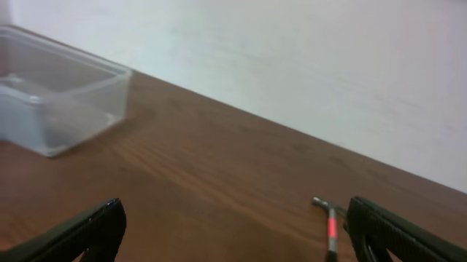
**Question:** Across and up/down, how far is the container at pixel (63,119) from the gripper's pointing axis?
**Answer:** To line the gripper up with the container at pixel (63,119) in its own frame, it should move 23.0 centimeters to the left and 4.9 centimeters down.

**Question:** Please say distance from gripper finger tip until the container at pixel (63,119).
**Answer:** The gap from the gripper tips to the container is around 32.5 centimeters.

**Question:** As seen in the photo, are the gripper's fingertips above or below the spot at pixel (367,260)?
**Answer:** The gripper's fingertips appear above the spot at pixel (367,260) in the photo.

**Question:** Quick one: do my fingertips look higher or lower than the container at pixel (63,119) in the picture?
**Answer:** In the picture, the fingertips appear lower than the container at pixel (63,119).

